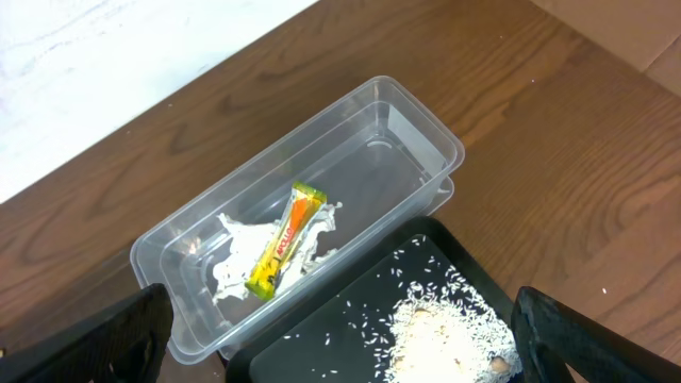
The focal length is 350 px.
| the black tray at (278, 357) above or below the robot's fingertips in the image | below |
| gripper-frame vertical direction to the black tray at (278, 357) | down |
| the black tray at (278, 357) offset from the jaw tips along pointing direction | 0.189 metres |
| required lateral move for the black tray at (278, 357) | left |
